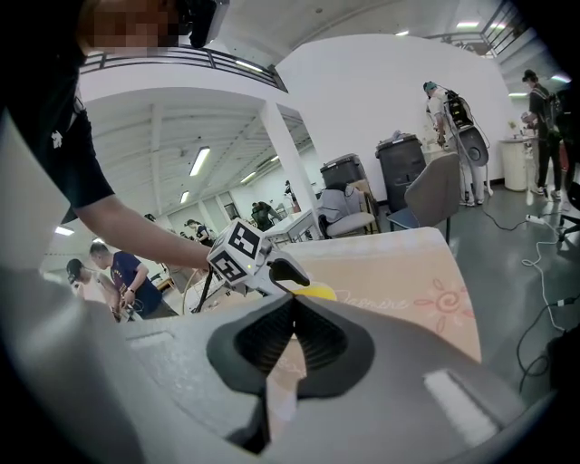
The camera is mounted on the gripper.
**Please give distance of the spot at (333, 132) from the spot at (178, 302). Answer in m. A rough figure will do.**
4.86 metres.

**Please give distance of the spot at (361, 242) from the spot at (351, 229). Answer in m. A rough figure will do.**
0.68 metres.

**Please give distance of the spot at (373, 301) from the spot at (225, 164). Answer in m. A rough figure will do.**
4.53 metres.

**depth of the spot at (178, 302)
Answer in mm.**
2373 millimetres.

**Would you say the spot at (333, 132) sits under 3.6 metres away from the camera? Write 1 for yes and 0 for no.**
1

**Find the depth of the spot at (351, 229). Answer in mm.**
1080 millimetres.

